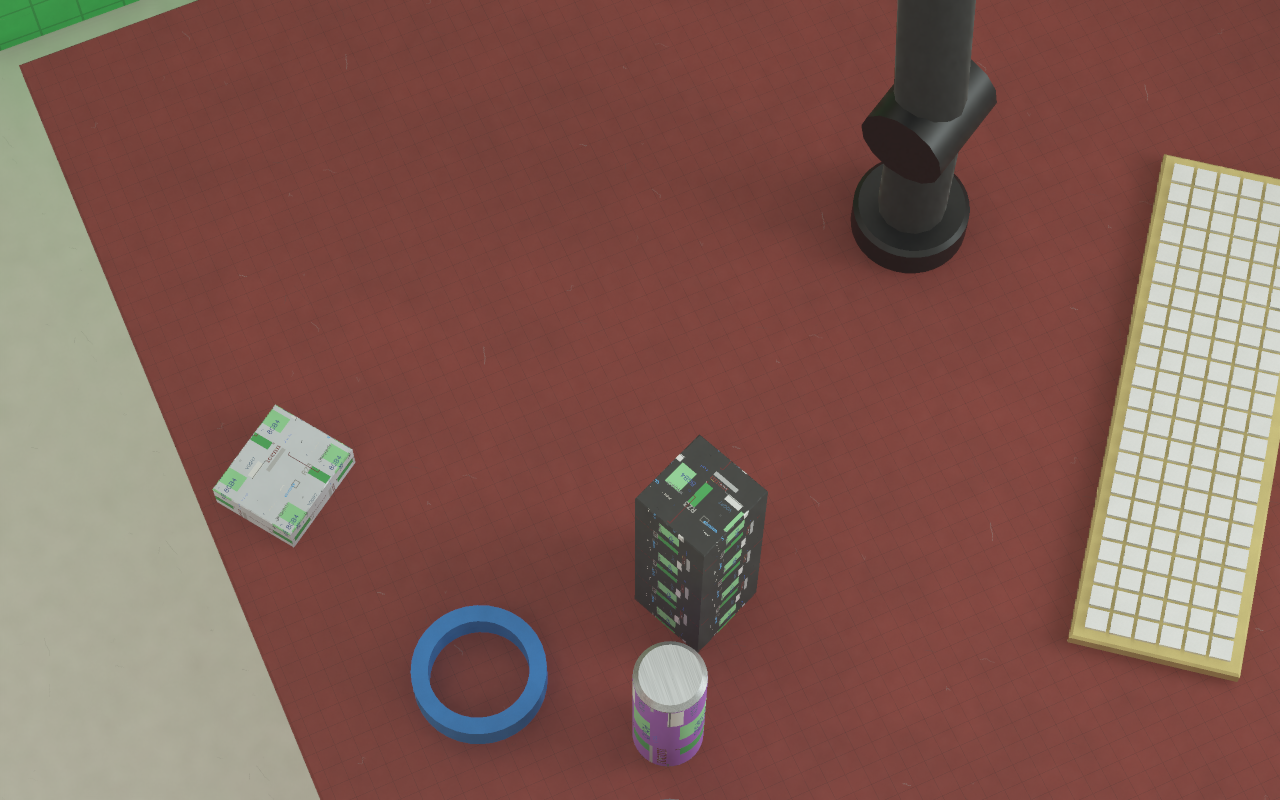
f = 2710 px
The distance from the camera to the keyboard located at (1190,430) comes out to 6.9 feet.
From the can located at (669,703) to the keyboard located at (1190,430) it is 1.6 feet.
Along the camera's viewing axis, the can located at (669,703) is 6.2 feet out.
